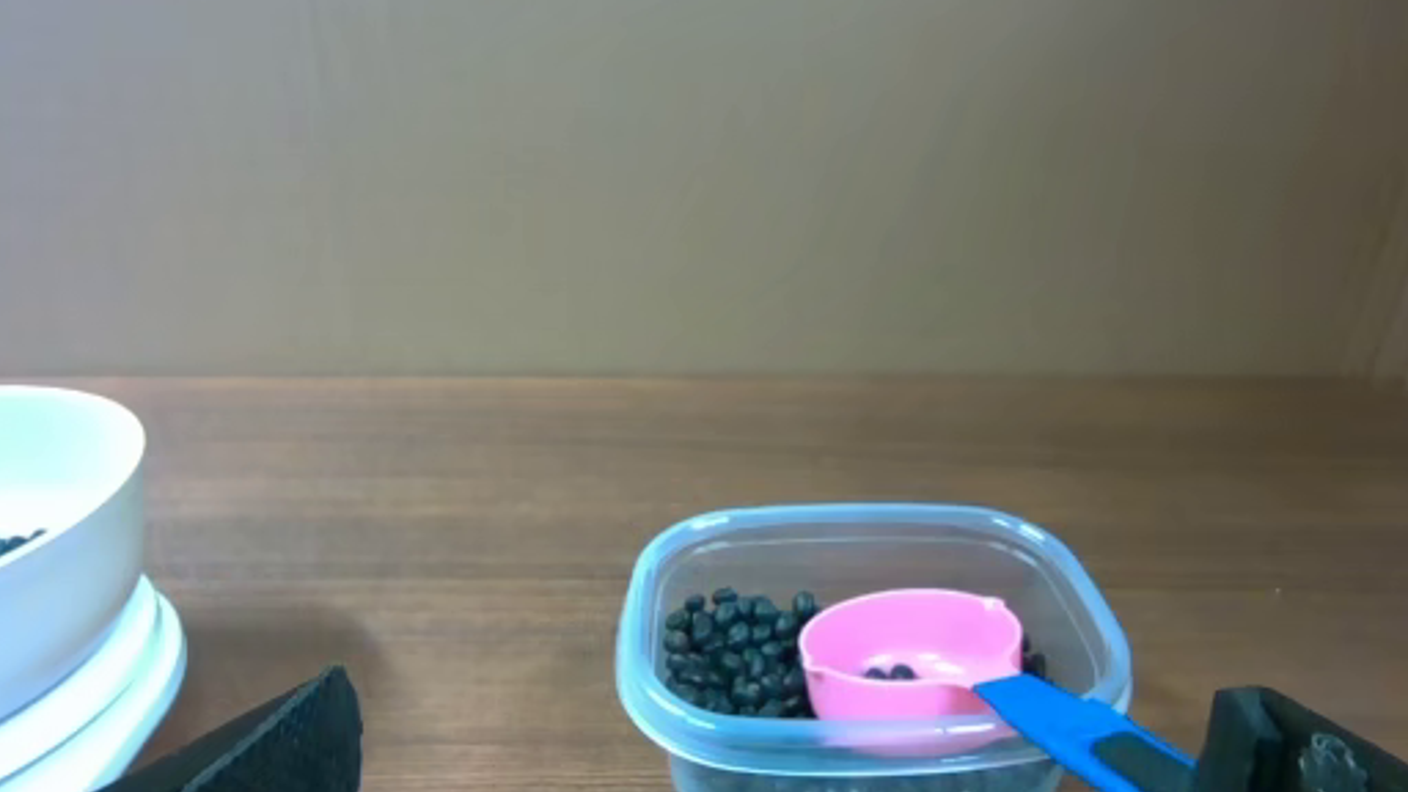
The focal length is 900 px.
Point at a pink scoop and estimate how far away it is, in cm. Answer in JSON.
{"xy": [947, 633], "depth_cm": 32.4}
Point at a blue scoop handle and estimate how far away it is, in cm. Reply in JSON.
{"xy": [1128, 763], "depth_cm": 21.4}
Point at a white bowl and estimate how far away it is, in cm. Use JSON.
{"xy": [28, 446], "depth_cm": 34.8}
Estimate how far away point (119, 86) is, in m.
0.53
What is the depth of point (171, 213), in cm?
55.9
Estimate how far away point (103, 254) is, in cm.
56.7
